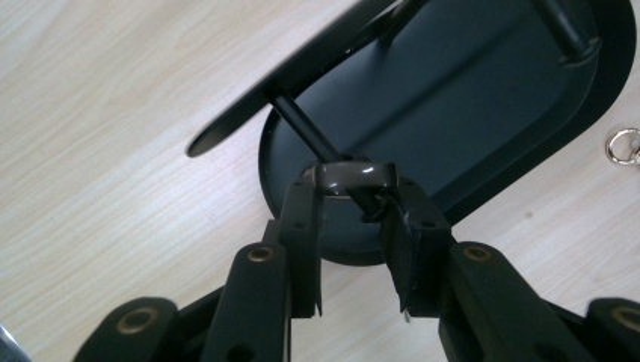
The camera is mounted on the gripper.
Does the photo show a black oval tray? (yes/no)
Yes
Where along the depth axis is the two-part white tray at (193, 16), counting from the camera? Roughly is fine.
I can't find the two-part white tray in this picture.
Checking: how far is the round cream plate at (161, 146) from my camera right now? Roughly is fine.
I'd need a view that shows the round cream plate, and this one doesn't.
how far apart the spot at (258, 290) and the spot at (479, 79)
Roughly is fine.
About 26 cm.
